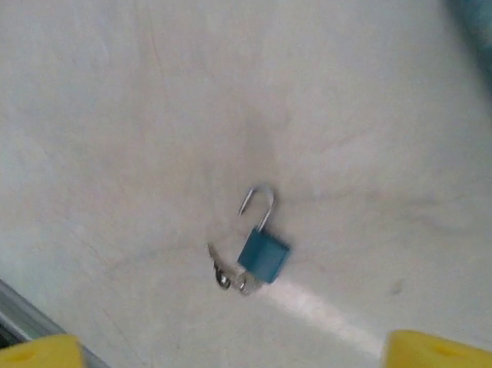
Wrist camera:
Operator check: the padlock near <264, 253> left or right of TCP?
right
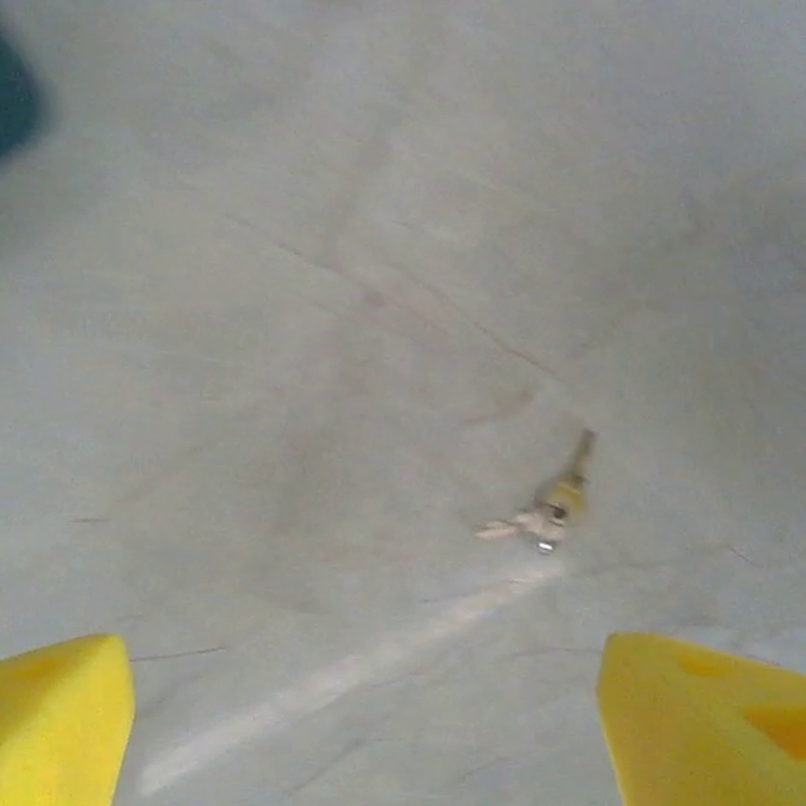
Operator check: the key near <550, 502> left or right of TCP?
right
